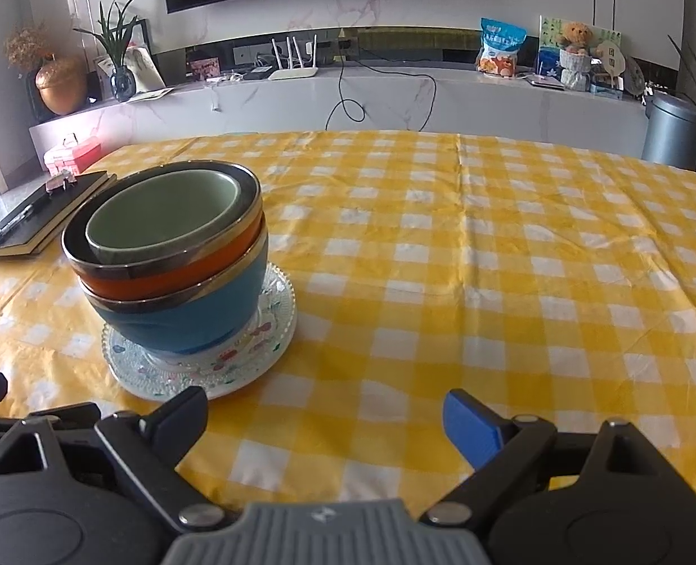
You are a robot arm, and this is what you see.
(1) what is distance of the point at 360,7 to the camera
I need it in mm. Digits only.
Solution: 1557
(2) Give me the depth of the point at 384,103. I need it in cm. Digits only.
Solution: 157.3
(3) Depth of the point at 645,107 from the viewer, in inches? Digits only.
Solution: 52.3
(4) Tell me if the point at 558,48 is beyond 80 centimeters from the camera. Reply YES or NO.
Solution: YES
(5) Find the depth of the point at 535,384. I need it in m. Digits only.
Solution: 0.256
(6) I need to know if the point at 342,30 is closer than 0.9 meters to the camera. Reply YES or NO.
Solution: NO
